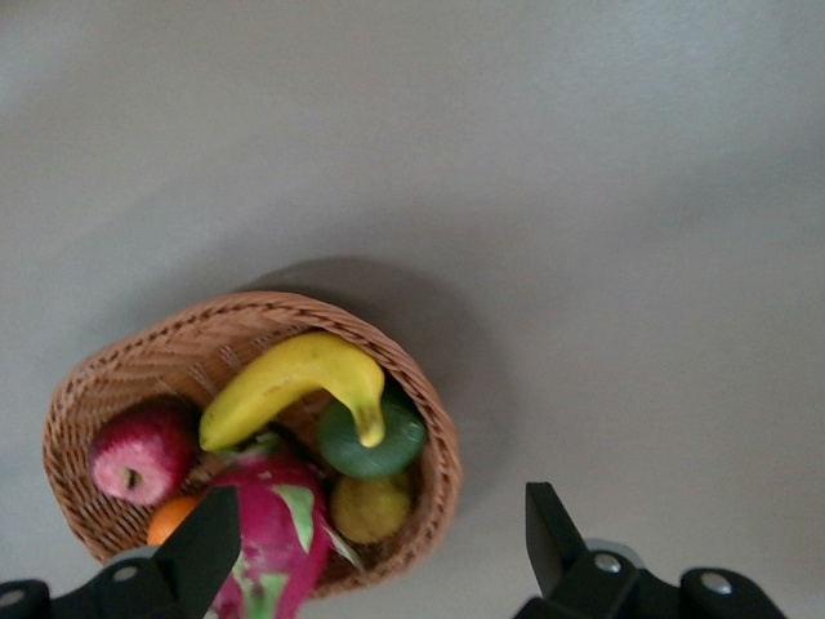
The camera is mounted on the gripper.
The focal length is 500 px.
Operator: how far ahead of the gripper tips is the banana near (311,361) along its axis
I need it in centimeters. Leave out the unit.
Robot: 16.0
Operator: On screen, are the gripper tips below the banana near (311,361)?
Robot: yes
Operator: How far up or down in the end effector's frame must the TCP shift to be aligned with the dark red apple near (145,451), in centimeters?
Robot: 6.2 down
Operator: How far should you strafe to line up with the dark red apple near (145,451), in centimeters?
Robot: 18.1 to the left
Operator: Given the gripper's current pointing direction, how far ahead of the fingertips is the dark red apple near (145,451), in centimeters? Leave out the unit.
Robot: 18.6
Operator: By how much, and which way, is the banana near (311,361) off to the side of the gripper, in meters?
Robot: 0.055 to the left
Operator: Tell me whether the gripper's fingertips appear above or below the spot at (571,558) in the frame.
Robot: above
